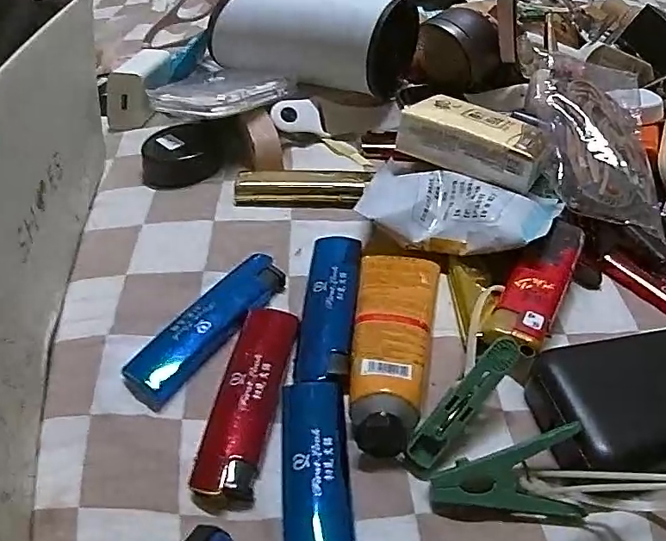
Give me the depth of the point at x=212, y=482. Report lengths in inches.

6.2

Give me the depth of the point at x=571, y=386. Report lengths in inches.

6.5

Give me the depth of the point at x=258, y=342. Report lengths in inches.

7.8

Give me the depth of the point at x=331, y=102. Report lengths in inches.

12.7

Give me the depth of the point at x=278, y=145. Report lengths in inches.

11.6

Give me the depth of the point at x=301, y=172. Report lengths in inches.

11.0

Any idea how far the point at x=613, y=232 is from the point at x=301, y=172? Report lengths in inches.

6.4

